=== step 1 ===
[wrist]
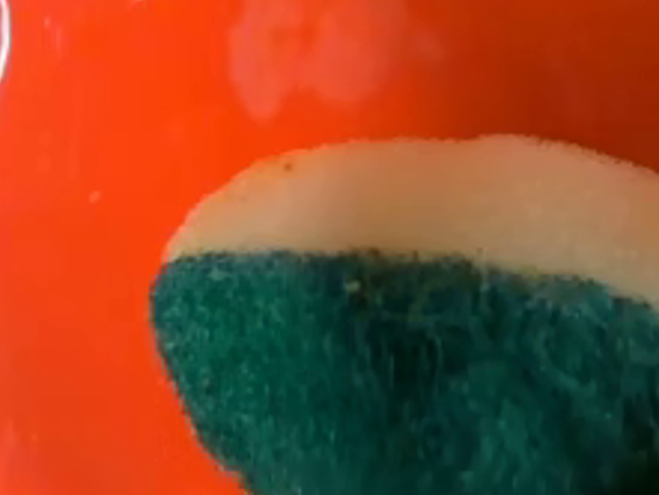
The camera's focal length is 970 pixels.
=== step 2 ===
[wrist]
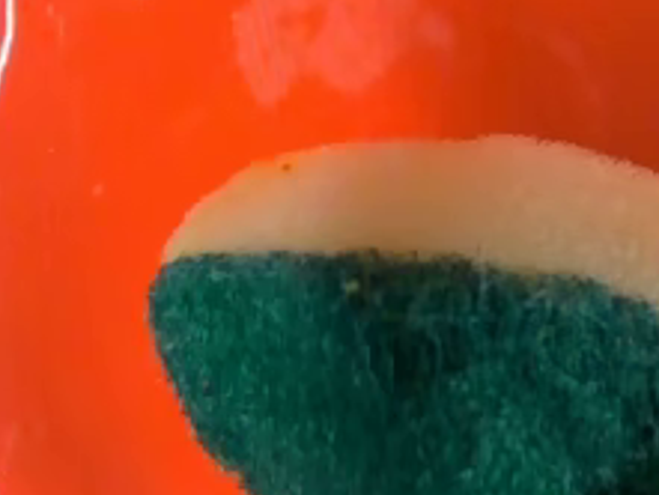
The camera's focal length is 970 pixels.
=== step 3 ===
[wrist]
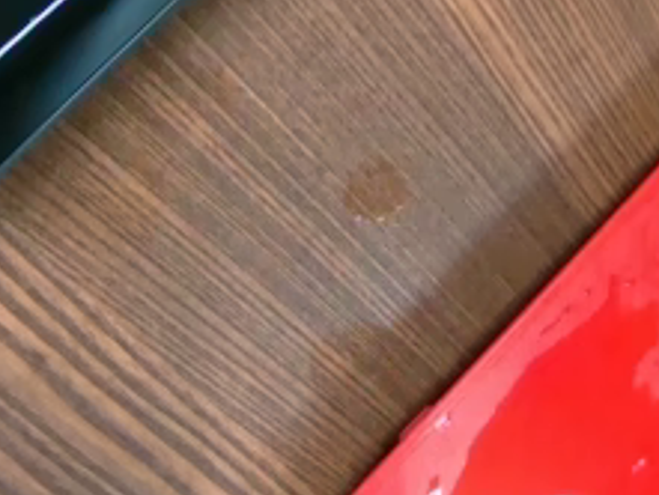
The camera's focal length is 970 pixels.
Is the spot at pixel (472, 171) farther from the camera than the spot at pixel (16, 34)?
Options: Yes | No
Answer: Yes
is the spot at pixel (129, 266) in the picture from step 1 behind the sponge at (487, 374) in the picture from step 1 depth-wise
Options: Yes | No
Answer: Yes
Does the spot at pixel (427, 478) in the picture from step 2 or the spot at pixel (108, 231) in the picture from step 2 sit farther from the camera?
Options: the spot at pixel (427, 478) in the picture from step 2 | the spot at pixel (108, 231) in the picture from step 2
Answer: the spot at pixel (108, 231) in the picture from step 2
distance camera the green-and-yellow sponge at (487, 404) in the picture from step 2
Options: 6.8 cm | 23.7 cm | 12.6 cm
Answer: 6.8 cm
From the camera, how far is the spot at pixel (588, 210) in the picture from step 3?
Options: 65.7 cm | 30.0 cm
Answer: 30.0 cm
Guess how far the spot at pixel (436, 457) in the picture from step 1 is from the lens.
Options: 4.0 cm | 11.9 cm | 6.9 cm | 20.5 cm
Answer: 6.9 cm
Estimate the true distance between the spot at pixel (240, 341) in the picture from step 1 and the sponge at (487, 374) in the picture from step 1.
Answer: 1.9 cm.
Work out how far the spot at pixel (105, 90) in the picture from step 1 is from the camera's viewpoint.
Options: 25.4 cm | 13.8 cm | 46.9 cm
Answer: 13.8 cm
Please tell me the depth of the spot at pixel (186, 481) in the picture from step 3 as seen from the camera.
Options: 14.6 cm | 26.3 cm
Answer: 26.3 cm
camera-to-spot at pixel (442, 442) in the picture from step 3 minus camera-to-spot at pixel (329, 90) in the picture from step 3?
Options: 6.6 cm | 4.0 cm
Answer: 4.0 cm
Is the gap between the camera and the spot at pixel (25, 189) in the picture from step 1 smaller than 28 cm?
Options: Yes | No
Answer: Yes
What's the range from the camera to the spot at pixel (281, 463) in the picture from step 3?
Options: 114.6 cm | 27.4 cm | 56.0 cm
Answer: 27.4 cm
